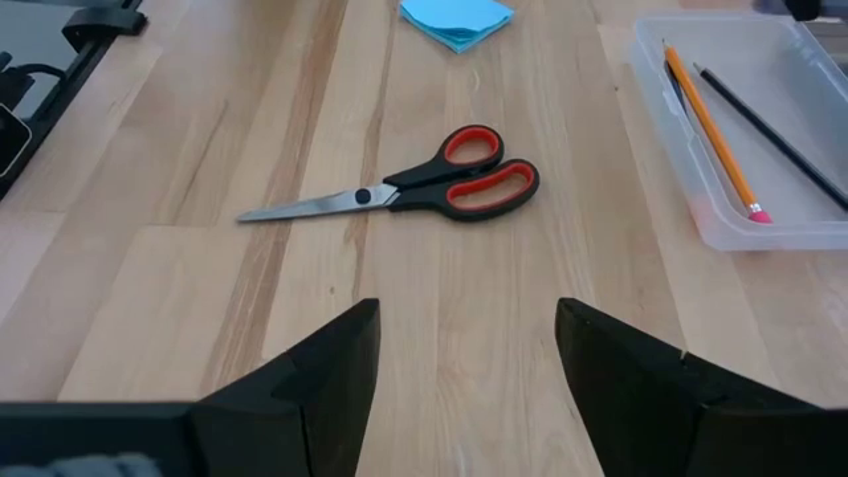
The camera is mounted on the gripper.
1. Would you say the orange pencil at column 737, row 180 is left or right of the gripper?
Right
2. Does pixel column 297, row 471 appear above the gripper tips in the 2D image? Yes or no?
No
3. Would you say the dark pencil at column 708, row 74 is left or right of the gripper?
Right
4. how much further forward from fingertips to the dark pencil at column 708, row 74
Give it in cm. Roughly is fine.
28 centimetres
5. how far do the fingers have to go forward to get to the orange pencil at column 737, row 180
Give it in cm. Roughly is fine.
19 centimetres
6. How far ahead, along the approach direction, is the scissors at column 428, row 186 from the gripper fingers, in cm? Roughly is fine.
18 centimetres
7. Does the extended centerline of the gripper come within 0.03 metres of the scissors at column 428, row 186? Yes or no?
Yes
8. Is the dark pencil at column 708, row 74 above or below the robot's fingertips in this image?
Above
